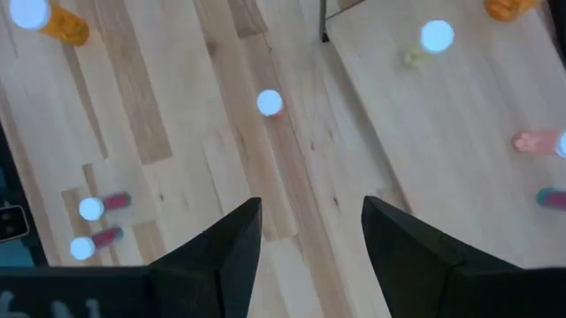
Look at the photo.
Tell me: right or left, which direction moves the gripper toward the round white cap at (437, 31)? right
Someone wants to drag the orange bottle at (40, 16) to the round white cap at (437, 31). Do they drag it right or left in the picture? right
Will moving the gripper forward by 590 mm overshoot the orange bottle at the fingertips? yes
